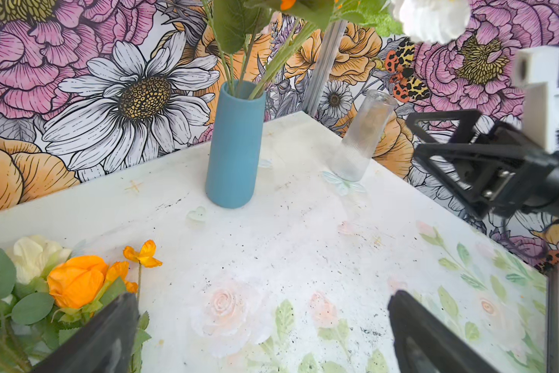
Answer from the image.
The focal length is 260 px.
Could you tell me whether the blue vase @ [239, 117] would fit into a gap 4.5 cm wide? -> no
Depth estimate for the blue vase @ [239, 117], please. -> about 39.3 cm
